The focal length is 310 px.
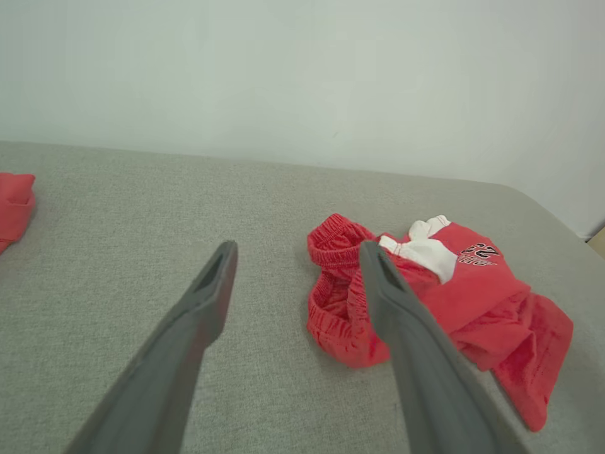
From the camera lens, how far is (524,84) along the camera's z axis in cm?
64.6

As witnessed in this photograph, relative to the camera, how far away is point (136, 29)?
0.40 metres

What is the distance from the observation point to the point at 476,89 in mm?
621

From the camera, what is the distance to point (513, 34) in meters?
0.56

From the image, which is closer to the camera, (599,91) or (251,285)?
(251,285)

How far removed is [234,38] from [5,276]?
410 millimetres

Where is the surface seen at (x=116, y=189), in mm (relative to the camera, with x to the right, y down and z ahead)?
(-187, -38, 302)

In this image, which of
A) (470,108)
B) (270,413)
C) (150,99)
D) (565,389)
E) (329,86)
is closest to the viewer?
(270,413)

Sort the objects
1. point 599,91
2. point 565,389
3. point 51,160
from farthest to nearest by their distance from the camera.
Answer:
point 599,91 → point 51,160 → point 565,389

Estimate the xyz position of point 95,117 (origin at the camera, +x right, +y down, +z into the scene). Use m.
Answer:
(-0.322, -0.170, 0.457)

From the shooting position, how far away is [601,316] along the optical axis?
0.38 m

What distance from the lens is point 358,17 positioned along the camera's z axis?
1.546ft

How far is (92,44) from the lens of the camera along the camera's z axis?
0.40 metres

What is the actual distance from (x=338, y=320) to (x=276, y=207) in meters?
0.16

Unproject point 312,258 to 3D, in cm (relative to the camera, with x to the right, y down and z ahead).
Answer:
(0.9, 2.7, 26.6)

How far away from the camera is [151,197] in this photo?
305 mm

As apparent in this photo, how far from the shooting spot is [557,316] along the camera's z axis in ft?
1.01

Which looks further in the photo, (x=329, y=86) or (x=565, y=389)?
(x=329, y=86)

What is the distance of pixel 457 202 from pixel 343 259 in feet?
1.07

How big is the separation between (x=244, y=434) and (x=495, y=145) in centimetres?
82.0

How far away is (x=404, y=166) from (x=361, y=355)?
582mm

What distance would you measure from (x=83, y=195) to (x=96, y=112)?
0.824ft

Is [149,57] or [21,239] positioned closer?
[21,239]
